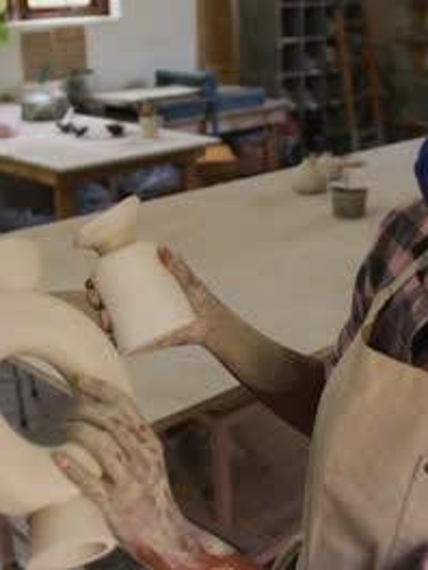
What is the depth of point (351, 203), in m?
2.945
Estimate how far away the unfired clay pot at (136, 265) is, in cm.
118.7
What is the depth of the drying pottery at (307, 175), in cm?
321.7
